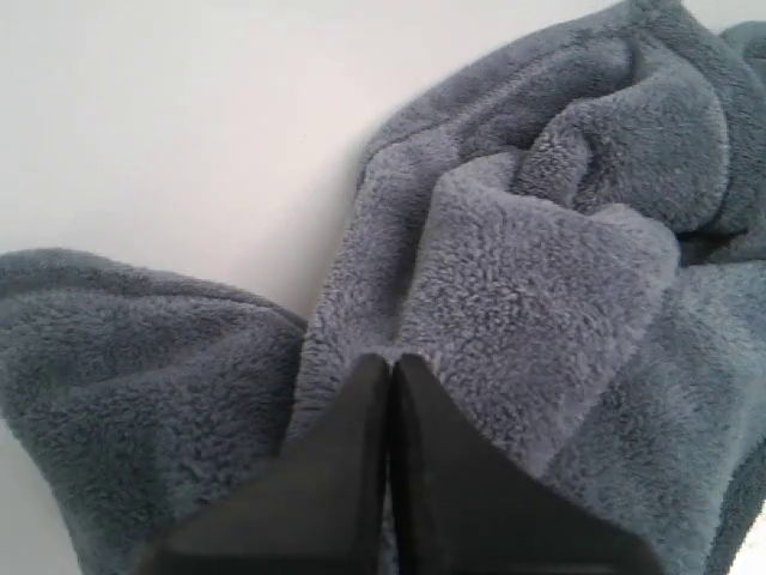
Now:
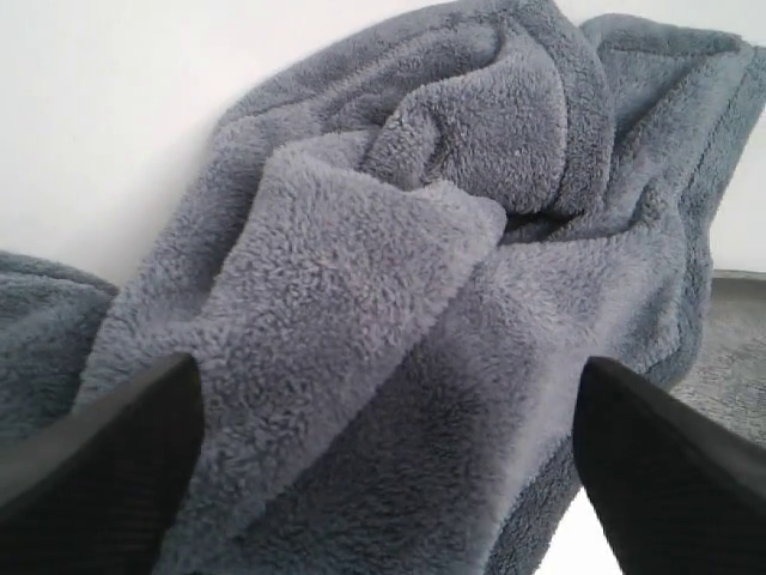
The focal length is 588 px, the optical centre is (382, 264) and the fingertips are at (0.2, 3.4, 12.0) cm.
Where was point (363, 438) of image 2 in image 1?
[566, 465]
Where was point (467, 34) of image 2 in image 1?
[598, 50]
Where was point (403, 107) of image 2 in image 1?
[553, 128]
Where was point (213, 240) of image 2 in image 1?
[384, 265]
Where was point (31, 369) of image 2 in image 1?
[245, 389]
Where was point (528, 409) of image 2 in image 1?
[731, 439]
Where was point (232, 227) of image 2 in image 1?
[397, 252]
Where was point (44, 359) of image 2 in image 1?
[252, 380]
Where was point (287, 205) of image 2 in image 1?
[474, 233]
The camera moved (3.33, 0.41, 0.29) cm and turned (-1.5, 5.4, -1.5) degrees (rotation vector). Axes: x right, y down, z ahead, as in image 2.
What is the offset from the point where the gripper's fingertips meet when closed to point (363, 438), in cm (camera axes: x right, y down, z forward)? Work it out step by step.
In image 1: (566, 465)
Lens distortion: small
With the camera's turn undone = (566, 465) rotated by (1.5, -5.4, 1.5) degrees = (501, 447)
Parallax in x = 501 - 363 = 138 px
Pixels from centre = 501 - 382 = 119 px
Depth = (focal length × move right - pixels from centre × move ahead) / parallax = (588 × 3.33 - 119 × 0.29) / 138 = (1958.04 - 34.51) / 138 = 1923.53 / 138 = 13.9 cm
Right of the camera = (x - centre x) × depth / focal length = (363 - 382) × 13.9 / 588 = -0.4 cm
Down from the camera = (y - centre y) × depth / focal length = (438 - 264) × 13.9 / 588 = 4.1 cm
From the fingertips = (right, down, depth) - fingertips = (-0.4, 4.1, 13.9) - (0.2, 3.4, 12.0) = (-0.6, 0.7, 1.9) cm
Would the fingertips close on that exact spot? no
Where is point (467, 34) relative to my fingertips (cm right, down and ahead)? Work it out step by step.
In image 1: (598, 50)
Lens distortion: small
With the camera's turn undone = (598, 50) rotated by (1.5, -5.4, 1.5) degrees = (544, 44)
Parallax in x = 544 - 467 = 77 px
Pixels from centre = 544 - 382 = 162 px
Depth = (focal length × move right - pixels from centre × move ahead) / parallax = (588 × 3.33 - 162 × 0.29) / 77 = (1958.04 - 46.98) / 77 = 1911.06 / 77 = 24.8 cm
Right of the camera = (x - centre x) × depth / focal length = (467 - 382) × 24.8 / 588 = 3.6 cm
Down from the camera = (y - centre y) × depth / focal length = (34 - 264) × 24.8 / 588 = -9.7 cm
From the fingertips = (right, down, depth) - fingertips = (3.6, -9.7, 24.8) - (0.2, 3.4, 12.0) = (3.4, -13.1, 12.8) cm
Would the fingertips close on that exact spot? no
